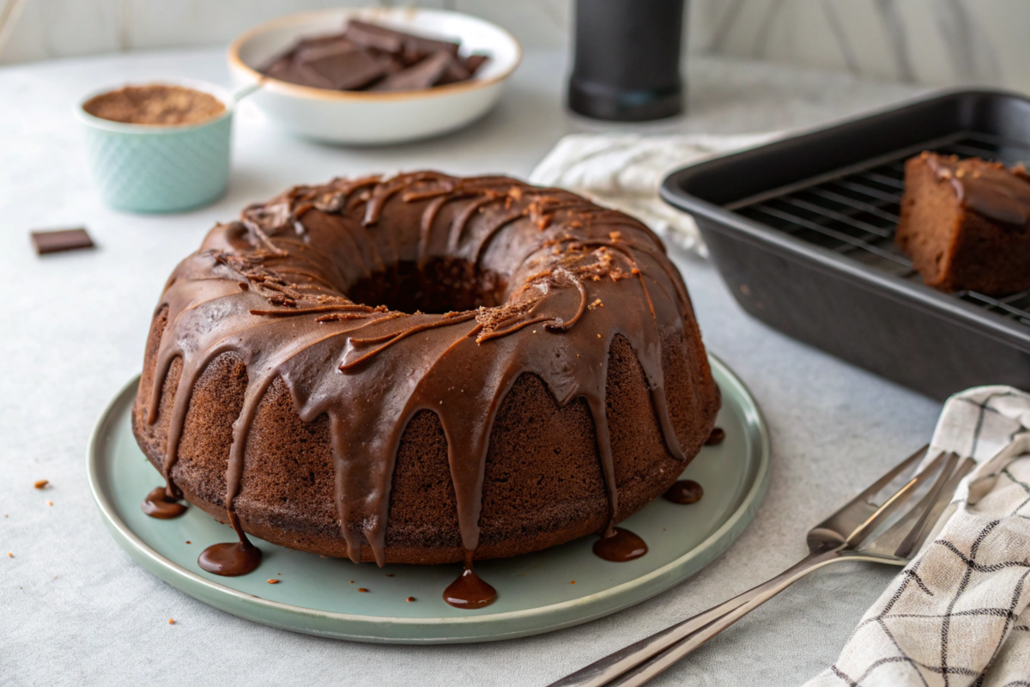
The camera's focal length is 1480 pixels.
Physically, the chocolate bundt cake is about 22.7 cm in length.
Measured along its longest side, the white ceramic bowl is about 17.4 cm.
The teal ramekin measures 8.0 cm across.
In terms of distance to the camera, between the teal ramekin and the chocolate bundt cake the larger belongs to the teal ramekin.
